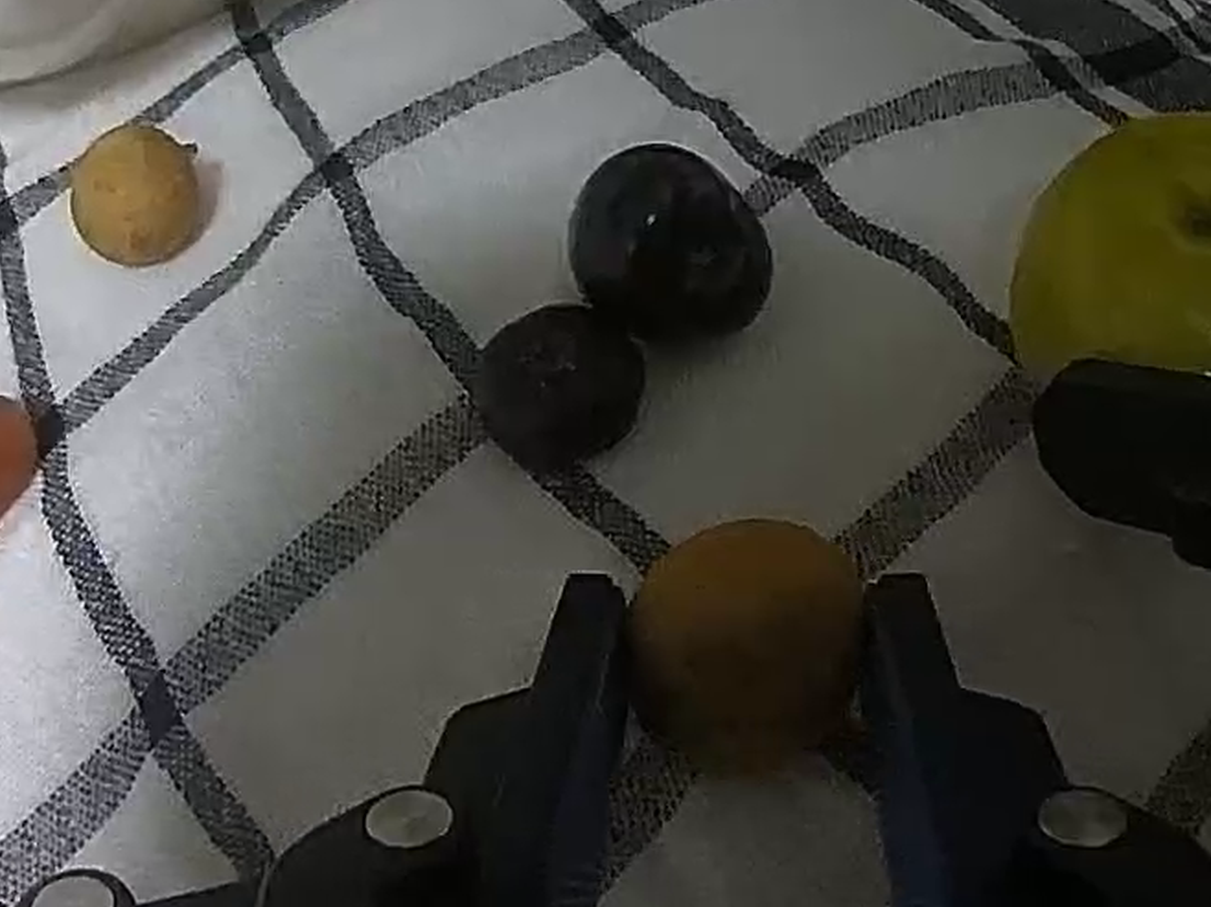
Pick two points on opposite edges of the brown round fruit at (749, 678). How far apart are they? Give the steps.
True size ≈ 2.7 cm
Opposite edges: (749, 519), (749, 775)
Size in pixels = 775 - 519 = 256 px
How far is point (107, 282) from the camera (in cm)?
16.2
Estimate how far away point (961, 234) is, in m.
0.176
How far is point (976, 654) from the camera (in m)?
0.130
